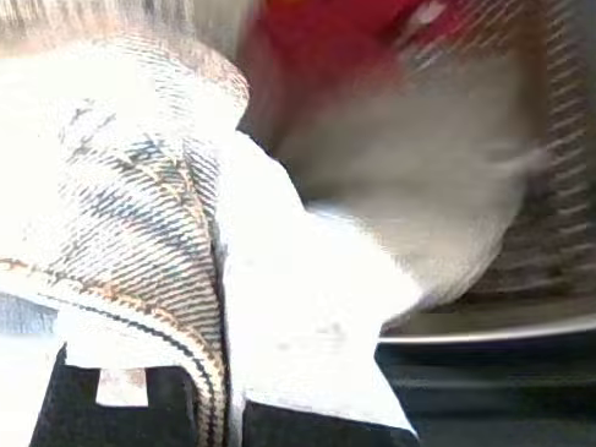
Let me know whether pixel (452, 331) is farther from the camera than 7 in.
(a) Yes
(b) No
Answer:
a
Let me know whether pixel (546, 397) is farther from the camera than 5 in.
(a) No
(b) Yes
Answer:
b
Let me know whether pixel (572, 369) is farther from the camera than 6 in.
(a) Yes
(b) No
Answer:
a
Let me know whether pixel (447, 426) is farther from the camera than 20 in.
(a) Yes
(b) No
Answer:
b
